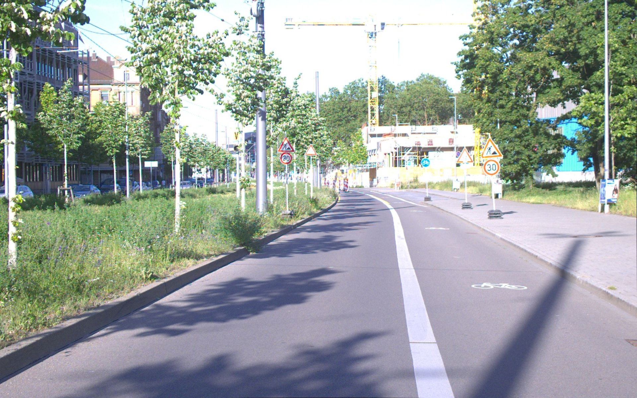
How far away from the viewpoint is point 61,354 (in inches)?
382

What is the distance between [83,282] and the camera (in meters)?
13.1

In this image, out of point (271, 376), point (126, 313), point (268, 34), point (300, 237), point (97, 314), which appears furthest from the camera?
point (268, 34)

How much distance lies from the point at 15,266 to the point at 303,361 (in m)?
3.39

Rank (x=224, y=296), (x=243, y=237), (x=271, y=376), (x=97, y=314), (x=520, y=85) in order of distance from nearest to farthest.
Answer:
(x=271, y=376)
(x=97, y=314)
(x=224, y=296)
(x=243, y=237)
(x=520, y=85)

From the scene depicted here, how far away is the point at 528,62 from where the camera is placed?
6598cm

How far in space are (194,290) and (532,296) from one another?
14.6ft

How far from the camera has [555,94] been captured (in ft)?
216

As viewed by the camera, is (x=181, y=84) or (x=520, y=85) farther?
(x=520, y=85)

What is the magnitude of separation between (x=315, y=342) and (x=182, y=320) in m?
2.01

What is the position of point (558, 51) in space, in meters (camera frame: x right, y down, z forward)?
(14.46, -8.50, 67.84)

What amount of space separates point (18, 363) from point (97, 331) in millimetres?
2189

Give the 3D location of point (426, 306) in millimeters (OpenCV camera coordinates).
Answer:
(1320, 1336, 13677)

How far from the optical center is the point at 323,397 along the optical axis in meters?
8.05

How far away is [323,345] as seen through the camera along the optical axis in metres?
10.5

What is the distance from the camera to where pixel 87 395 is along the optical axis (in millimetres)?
7954

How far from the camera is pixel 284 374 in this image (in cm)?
904

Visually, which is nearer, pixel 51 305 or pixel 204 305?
pixel 51 305

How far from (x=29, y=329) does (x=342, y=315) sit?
13.3 ft

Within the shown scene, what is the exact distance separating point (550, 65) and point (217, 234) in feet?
149

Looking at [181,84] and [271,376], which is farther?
[181,84]

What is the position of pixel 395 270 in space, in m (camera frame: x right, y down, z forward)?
(1.33, 1.25, 19.02)

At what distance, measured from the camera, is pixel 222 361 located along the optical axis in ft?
31.3
